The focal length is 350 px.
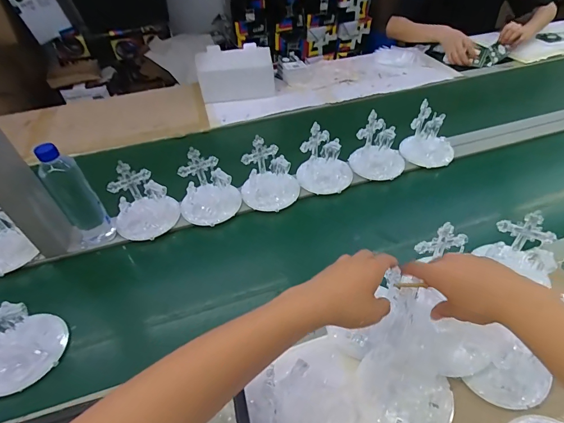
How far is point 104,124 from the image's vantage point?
1.155 meters

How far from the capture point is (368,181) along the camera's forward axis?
2.685 feet

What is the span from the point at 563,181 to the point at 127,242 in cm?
228.0

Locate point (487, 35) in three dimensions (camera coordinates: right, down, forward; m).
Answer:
(0.854, -0.732, 1.411)

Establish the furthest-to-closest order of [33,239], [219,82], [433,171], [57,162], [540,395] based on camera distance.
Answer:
1. [219,82]
2. [433,171]
3. [33,239]
4. [57,162]
5. [540,395]

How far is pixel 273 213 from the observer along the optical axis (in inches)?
31.50

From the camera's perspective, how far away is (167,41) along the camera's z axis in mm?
2552

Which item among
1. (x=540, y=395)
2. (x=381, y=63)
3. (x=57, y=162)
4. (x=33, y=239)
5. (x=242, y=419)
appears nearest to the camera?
(x=242, y=419)

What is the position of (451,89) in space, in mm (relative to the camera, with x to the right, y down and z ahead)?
(582, -418, 1166)

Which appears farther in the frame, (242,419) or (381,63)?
(381,63)

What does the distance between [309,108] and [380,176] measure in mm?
392

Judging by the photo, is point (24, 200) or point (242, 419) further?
point (24, 200)

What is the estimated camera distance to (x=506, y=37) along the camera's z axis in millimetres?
1196

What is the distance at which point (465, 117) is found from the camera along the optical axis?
1.274 meters

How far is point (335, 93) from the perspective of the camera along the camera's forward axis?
44.30 inches

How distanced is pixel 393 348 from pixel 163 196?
0.571 metres

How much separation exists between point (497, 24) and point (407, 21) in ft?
1.417

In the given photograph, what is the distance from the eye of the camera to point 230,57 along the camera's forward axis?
1107 millimetres

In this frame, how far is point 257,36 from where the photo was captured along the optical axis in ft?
8.618

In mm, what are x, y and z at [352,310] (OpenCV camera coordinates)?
(76, 105, 367)

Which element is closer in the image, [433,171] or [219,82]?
[433,171]

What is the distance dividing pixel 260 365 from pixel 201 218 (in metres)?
0.477

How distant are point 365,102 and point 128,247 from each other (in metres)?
0.796
